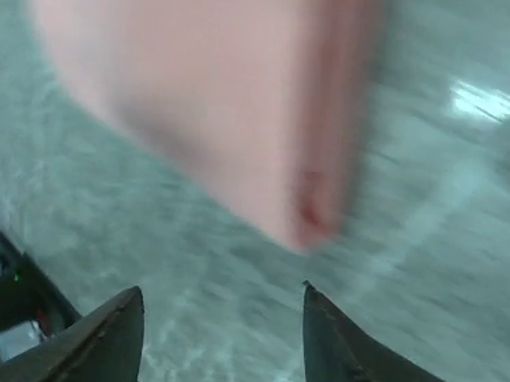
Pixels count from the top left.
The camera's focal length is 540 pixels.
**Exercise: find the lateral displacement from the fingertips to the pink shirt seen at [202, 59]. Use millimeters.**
left: 11 millimeters

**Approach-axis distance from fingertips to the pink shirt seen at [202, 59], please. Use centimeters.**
11.2 centimeters

